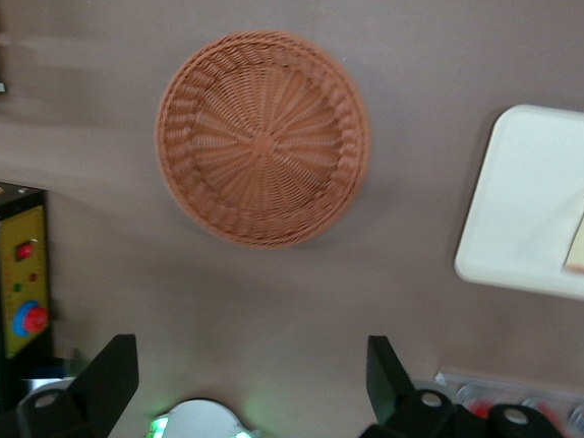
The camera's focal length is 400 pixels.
1. distance camera point [48, 301]
(in inches)
about 27.2 in
2. distance camera the basket at [261, 138]
(in inches)
about 22.6 in
3. distance camera the tray at [527, 200]
(in inches)
about 22.9 in
4. distance camera point [126, 339]
(in inches)
about 5.5 in
5. distance camera point [207, 411]
(in inches)
about 27.9 in
